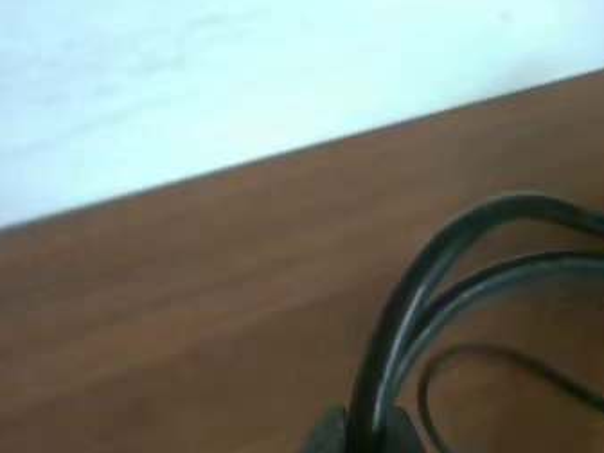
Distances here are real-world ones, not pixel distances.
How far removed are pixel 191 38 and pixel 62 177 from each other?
5.81 inches

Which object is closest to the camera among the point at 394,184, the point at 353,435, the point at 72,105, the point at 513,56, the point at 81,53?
the point at 353,435

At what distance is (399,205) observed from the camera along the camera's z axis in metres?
0.502

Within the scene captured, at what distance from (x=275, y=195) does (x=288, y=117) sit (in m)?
0.067

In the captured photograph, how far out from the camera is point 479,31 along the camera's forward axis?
508 mm

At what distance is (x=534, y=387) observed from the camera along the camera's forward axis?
1.323 ft

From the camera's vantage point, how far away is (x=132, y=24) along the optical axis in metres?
0.388

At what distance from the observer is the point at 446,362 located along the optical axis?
0.415 metres

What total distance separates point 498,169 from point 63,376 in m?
0.394

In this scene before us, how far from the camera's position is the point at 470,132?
559mm

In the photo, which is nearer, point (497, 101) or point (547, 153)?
point (547, 153)

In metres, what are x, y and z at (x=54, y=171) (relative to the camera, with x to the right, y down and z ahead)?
(-0.181, -0.040, 0.458)

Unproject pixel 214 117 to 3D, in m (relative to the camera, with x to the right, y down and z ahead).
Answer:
(-0.067, -0.086, 0.474)

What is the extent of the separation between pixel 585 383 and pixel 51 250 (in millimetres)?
412

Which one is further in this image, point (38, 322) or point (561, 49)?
point (561, 49)

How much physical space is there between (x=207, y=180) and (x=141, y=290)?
11.5 centimetres

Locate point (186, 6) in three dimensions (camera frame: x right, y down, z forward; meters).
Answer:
(-0.074, -0.143, 0.392)

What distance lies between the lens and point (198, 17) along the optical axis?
0.401 metres

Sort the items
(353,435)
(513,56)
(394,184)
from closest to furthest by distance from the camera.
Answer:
1. (353,435)
2. (394,184)
3. (513,56)

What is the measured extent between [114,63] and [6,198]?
0.140 m

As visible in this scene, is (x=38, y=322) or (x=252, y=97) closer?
(x=38, y=322)

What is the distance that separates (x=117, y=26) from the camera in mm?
386

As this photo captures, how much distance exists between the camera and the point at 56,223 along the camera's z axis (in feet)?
1.584
